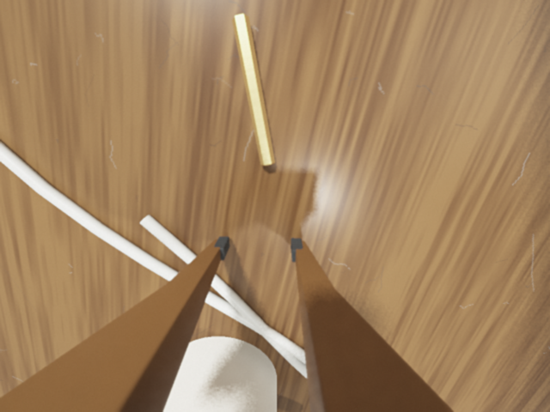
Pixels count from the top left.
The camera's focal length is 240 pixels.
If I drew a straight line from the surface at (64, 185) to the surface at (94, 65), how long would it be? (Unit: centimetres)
6.9 centimetres
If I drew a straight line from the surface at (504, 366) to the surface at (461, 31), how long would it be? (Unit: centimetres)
23.0 centimetres
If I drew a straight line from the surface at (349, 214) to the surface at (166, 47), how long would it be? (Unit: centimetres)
12.9 centimetres
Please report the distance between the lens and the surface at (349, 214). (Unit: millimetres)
141 millimetres
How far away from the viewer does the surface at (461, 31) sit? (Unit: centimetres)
11.1 centimetres
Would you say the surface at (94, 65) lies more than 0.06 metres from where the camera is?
yes
